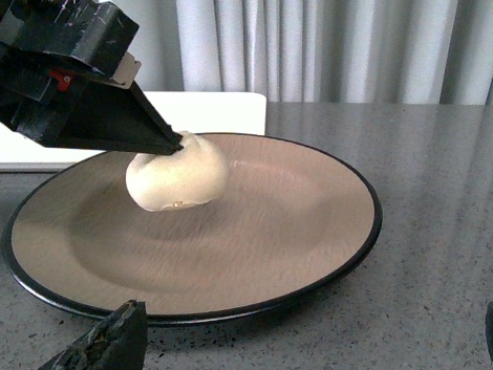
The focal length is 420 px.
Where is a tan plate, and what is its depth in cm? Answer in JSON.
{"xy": [295, 222], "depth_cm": 28.9}
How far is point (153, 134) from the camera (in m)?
0.238
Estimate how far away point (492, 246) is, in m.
0.309
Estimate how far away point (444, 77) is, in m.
0.665
